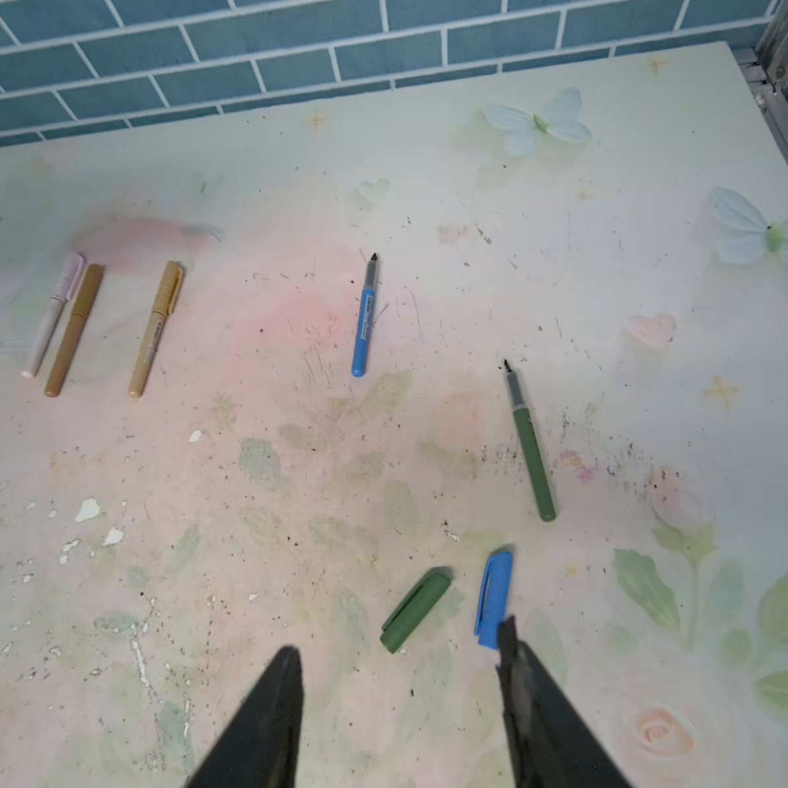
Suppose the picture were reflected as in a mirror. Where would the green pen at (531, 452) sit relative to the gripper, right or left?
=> Left.
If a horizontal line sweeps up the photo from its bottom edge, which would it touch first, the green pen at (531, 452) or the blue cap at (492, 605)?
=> The blue cap.
